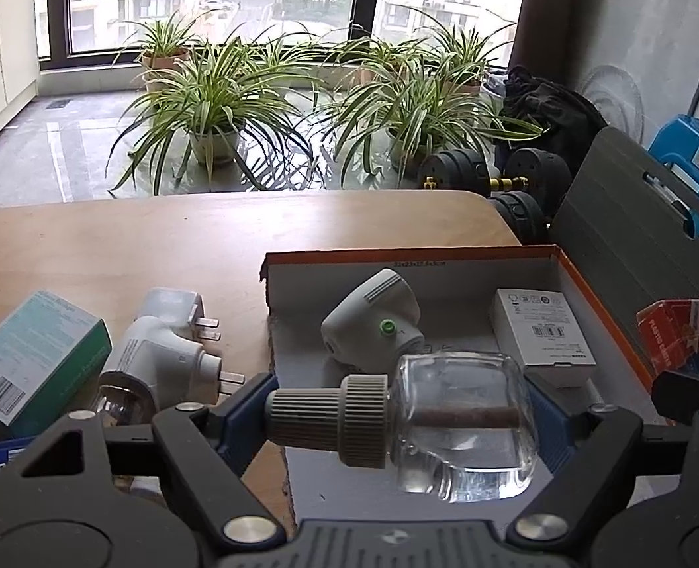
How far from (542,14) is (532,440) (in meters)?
1.718

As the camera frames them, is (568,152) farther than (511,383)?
Yes

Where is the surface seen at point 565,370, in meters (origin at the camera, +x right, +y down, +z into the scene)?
(0.144, 0.059, 0.308)

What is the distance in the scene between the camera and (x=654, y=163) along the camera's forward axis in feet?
2.281

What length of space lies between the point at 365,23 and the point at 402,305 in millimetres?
1709

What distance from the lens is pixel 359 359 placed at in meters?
0.298

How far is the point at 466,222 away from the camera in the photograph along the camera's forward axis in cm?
47.9

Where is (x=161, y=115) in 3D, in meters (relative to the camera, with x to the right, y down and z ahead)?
(-0.457, -0.397, 1.082)

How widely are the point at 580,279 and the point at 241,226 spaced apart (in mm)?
290

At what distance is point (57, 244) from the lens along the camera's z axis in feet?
1.289

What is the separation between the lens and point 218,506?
6.7cm

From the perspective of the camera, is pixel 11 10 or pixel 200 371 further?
pixel 11 10

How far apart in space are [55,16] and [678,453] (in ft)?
6.935

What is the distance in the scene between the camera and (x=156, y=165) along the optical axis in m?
1.132

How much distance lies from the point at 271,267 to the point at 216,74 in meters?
0.979

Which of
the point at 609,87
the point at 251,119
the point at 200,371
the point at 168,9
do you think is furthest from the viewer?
the point at 168,9

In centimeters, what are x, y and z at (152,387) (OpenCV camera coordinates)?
(-10.6, 5.5, 24.8)

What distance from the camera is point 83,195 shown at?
1.122 m

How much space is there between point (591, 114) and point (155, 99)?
1206mm

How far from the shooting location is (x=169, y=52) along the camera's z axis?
139.8cm

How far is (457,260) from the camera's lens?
0.359m

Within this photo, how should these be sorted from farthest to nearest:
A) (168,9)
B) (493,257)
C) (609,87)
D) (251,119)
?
(168,9)
(609,87)
(251,119)
(493,257)

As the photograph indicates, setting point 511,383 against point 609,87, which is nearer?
point 511,383
